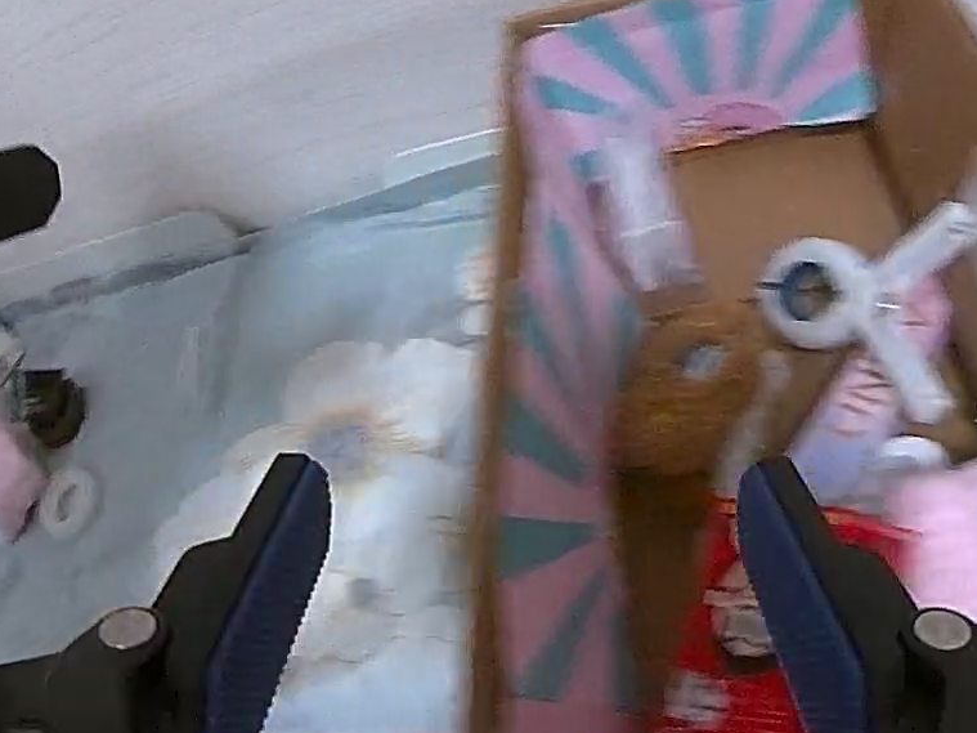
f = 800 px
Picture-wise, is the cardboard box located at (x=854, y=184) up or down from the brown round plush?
up
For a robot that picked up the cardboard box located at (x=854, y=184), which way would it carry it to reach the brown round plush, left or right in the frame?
left
